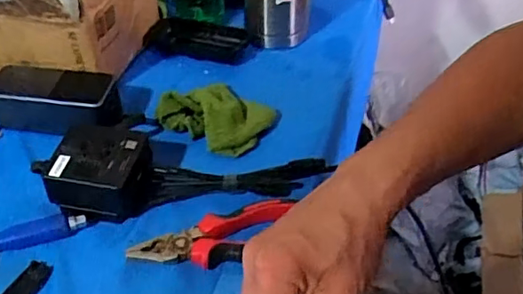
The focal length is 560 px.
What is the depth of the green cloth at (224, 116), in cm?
57.2
